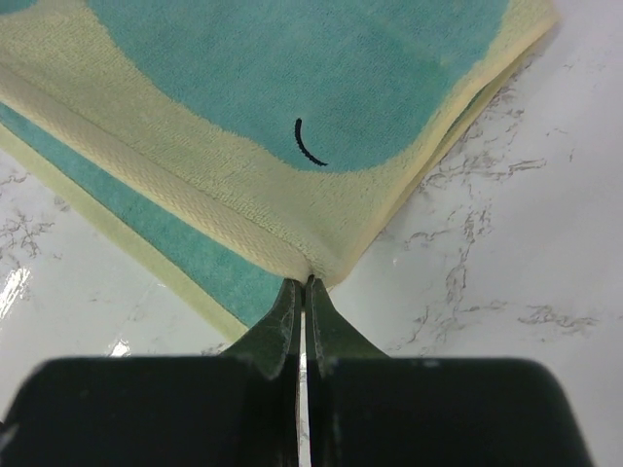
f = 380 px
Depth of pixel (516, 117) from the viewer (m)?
The depth is 0.20 meters.
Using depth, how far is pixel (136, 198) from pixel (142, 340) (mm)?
Looks like 95 millimeters.
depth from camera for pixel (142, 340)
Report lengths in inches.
Looks like 10 inches.
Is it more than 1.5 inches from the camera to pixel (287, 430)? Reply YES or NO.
YES.
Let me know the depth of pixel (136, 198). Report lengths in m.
Close to 0.22 meters.
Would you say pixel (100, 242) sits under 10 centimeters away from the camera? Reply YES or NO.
NO.
